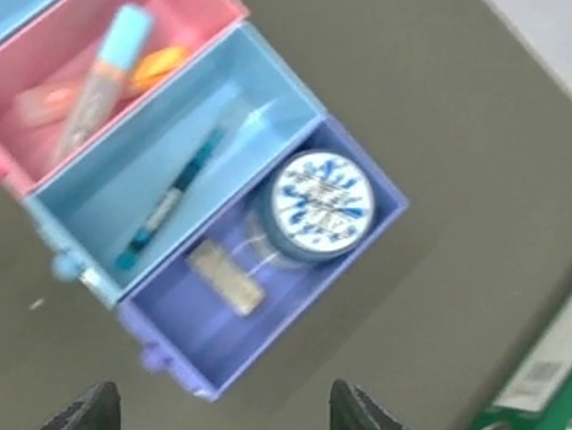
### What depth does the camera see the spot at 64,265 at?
39.8 centimetres

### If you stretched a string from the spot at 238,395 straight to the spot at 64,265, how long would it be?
14.1 centimetres

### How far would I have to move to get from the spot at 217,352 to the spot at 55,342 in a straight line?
10.3 centimetres

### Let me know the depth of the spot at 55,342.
42.6 centimetres

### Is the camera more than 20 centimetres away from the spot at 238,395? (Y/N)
Y

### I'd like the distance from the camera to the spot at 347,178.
42.1 centimetres

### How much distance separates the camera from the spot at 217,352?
44.6 centimetres

